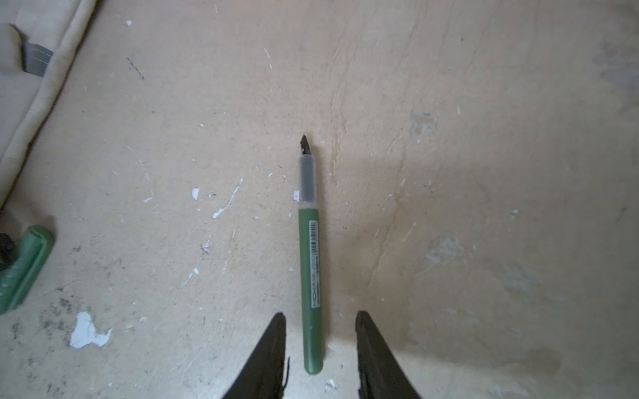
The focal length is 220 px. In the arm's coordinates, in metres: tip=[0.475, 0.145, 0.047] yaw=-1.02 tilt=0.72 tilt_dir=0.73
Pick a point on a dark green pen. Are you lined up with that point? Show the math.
Dark green pen: at (310, 276)
Spot straight below the gripper: (328, 310)
Offset right in the picture ≈ -0.009 m
Offset up in the picture ≈ 0.017 m
Picture right, in the arm's axes = (cos(yaw), sin(yaw)) = (cos(-1.02), sin(-1.02)) = (0.523, -0.852)
Picture up, in the arm's axes = (-sin(yaw), cos(yaw)) = (0.852, 0.523)
Move = offset right · picture right + offset up · picture up = -0.009 · (0.523, -0.852) + 0.017 · (0.852, 0.523) = (0.010, 0.017) m
Goal = tip + move = (0.475, 0.145) + (0.010, 0.017) = (0.485, 0.162) m
Distance to move = √(0.010² + 0.017²) = 0.01972 m
Lined up (within 0.02 m)? 0.01972 < 0.02, so yes
